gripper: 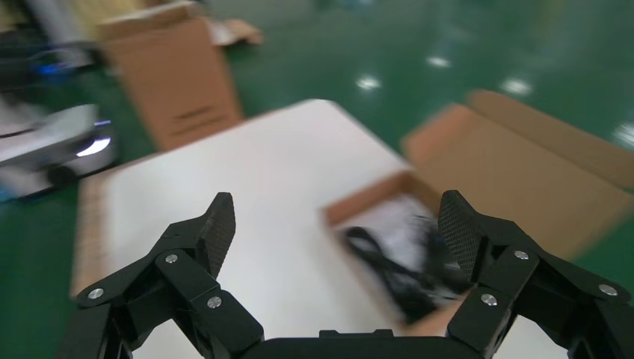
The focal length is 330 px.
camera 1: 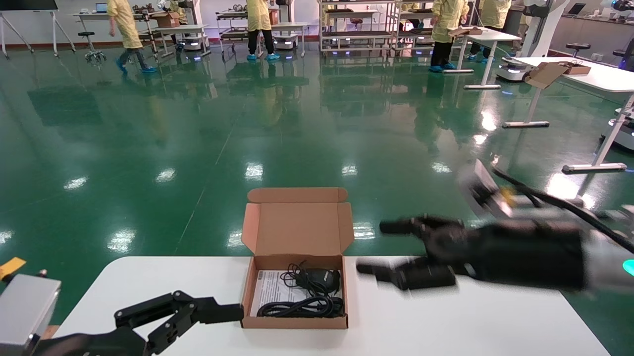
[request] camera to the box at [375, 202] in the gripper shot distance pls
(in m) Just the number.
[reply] 0.58
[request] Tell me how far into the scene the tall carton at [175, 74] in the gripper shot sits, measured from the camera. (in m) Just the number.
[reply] 1.36
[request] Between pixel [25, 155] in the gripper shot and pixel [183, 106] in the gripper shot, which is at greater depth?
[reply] pixel [25, 155] in the gripper shot
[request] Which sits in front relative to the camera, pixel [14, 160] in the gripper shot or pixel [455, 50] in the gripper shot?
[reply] pixel [14, 160] in the gripper shot
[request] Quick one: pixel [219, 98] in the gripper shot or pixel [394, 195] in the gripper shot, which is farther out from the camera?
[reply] pixel [219, 98] in the gripper shot
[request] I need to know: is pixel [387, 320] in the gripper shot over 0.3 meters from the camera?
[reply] Yes
